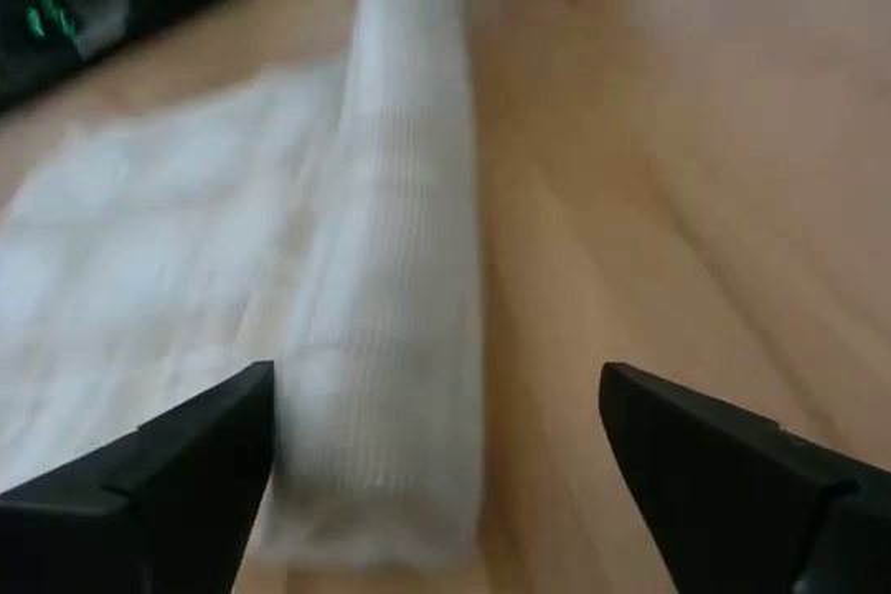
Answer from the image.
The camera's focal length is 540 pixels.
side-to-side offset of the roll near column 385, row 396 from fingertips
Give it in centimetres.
About 1.2 cm to the left, I think.
